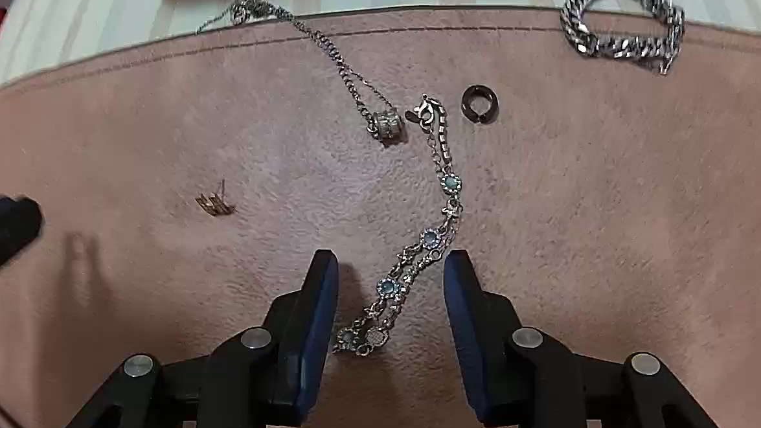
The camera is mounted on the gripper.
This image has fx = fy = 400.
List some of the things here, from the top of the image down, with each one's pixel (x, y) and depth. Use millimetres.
1. gold earring: [214, 204]; 136 mm
2. silver chain bracelet: [368, 333]; 125 mm

